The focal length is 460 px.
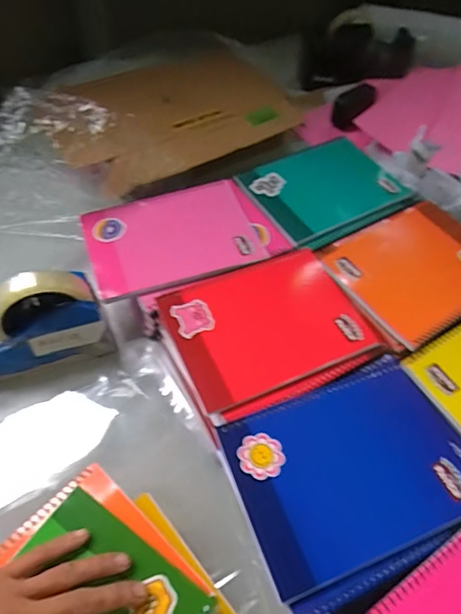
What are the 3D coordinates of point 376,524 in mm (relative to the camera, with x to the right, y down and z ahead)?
(121, 180, 378)

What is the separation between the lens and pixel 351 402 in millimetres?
437

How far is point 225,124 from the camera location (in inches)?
26.53

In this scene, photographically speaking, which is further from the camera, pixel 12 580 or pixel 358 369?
pixel 358 369

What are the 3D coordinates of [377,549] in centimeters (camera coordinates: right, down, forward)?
(11.7, 19.4, 36.4)

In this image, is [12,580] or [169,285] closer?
[12,580]

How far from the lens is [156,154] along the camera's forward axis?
61.2 cm

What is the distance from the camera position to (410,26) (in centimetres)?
85.0

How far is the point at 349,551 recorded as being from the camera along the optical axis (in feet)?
1.189

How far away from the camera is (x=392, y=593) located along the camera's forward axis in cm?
34.5

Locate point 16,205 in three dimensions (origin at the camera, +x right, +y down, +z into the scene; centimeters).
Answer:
(-29.8, -14.2, 63.6)

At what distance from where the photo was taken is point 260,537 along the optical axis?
368 mm

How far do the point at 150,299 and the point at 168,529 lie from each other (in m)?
0.233

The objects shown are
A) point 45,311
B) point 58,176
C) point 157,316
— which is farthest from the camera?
point 58,176

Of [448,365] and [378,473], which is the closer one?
[378,473]

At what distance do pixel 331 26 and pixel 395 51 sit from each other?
0.487 feet

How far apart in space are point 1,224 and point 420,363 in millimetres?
554

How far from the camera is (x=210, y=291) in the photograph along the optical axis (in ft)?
1.664

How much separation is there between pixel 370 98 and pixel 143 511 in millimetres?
734

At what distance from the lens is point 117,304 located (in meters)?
0.543

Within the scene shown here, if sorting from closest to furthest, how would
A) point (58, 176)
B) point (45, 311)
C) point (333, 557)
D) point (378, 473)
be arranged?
point (333, 557) < point (378, 473) < point (45, 311) < point (58, 176)

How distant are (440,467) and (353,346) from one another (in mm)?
138

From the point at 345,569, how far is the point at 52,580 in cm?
21.8
